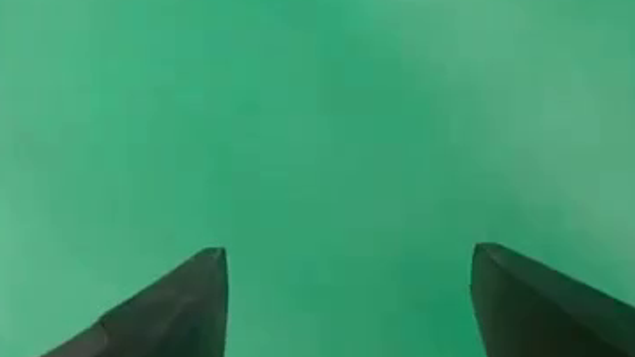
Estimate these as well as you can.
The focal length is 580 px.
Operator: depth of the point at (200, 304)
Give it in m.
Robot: 0.089
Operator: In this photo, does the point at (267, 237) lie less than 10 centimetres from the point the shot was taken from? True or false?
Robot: false
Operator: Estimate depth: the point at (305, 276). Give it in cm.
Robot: 22.4
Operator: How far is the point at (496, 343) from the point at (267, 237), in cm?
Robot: 14.6
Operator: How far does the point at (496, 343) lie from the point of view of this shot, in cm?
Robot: 9.4
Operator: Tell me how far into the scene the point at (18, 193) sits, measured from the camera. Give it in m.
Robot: 0.287
